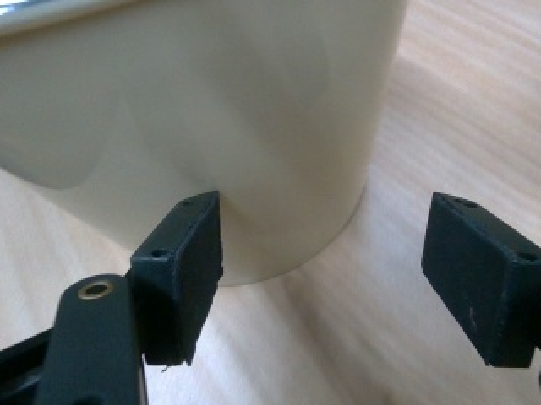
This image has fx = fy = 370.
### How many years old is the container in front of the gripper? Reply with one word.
Unknown

### what's the real distance the cream bowl at [183, 118] to the point at [355, 378]
11.3 centimetres

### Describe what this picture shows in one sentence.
A gripper's two dark fingers are near a smooth, cream-coloured container standing on a pale wood-grain surface.

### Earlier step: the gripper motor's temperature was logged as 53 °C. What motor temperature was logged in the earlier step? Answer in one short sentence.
The logged motor temperature was 53 °C.

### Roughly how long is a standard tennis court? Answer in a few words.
About 24 metres

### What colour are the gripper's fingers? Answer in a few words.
Black or very dark

